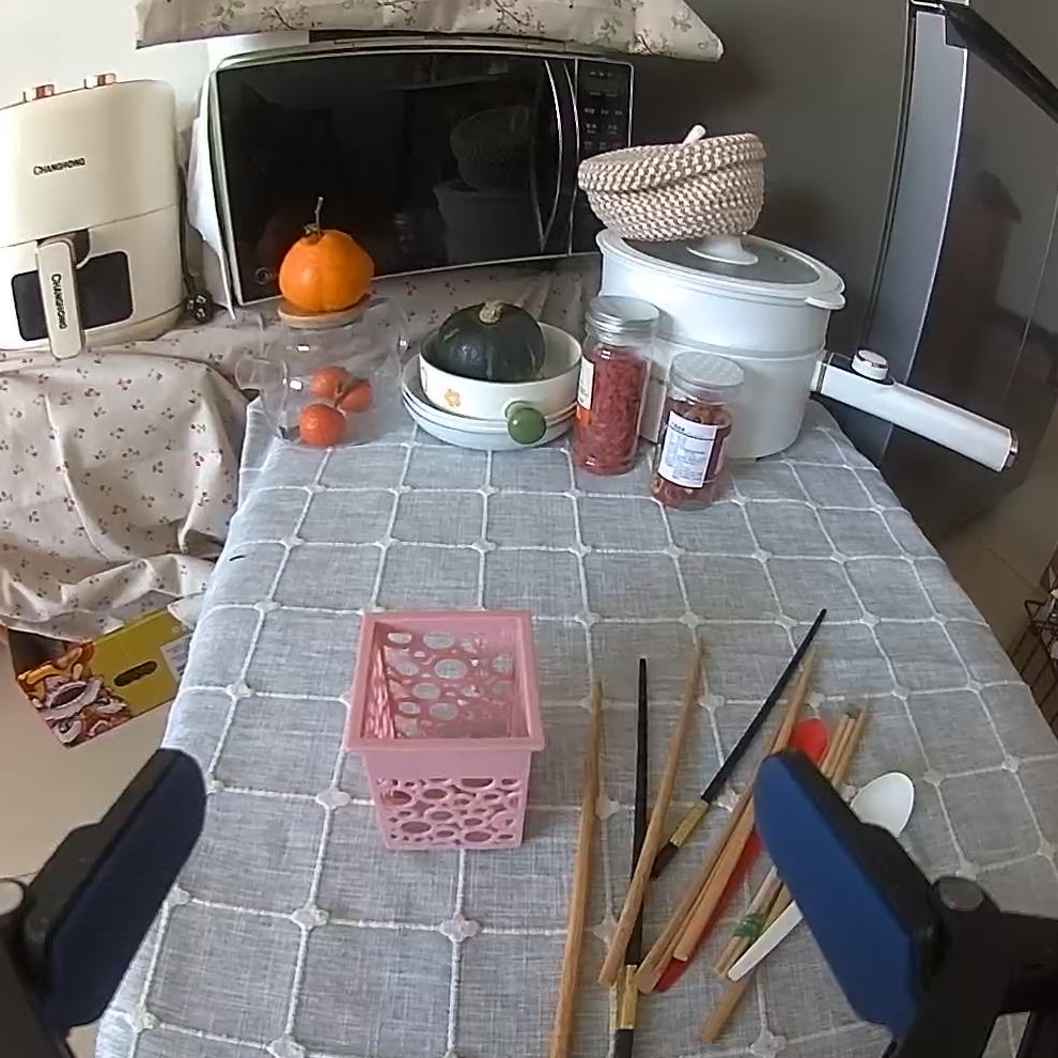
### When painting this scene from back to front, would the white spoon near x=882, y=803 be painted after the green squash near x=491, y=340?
Yes

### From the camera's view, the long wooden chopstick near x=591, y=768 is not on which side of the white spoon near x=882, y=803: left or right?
Right

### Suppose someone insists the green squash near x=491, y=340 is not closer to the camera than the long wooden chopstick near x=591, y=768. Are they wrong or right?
Right

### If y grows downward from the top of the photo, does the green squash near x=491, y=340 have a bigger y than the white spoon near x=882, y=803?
No

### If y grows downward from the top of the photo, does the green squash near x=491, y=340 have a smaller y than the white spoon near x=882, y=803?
Yes

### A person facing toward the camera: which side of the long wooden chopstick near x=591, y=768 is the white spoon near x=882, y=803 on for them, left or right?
Left

